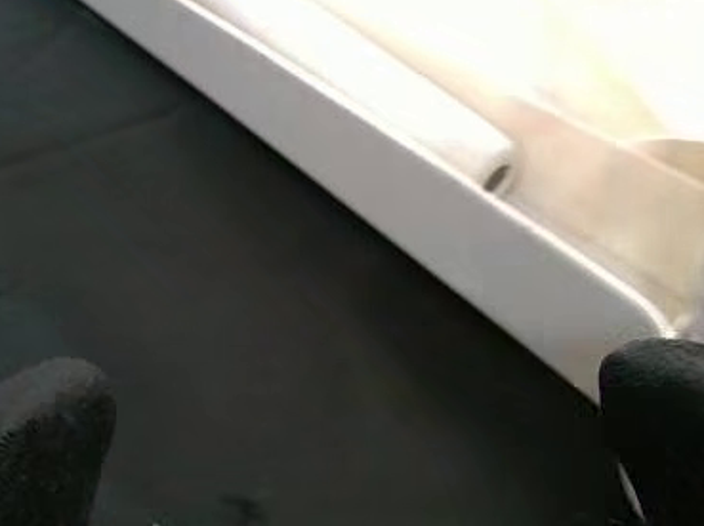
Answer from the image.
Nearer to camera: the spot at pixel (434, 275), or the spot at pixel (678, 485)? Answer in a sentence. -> Between the spot at pixel (434, 275) and the spot at pixel (678, 485), the lens is nearest to the spot at pixel (678, 485).
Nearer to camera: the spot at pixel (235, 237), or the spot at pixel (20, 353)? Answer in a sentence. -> Between the spot at pixel (235, 237) and the spot at pixel (20, 353), the lens is nearest to the spot at pixel (20, 353).
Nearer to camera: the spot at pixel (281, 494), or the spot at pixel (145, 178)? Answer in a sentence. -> Between the spot at pixel (281, 494) and the spot at pixel (145, 178), the lens is nearest to the spot at pixel (281, 494).
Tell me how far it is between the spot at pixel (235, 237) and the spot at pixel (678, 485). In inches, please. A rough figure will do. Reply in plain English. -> Straight-line distance, the spot at pixel (235, 237) to the spot at pixel (678, 485): 7 in.
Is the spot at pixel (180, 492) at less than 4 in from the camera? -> no
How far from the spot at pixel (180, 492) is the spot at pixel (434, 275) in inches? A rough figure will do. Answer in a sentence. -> Taking depth into account, the spot at pixel (434, 275) and the spot at pixel (180, 492) are 4 in apart.
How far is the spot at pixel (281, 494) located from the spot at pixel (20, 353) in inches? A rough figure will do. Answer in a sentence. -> The segment joining the spot at pixel (281, 494) and the spot at pixel (20, 353) has a length of 3 in.
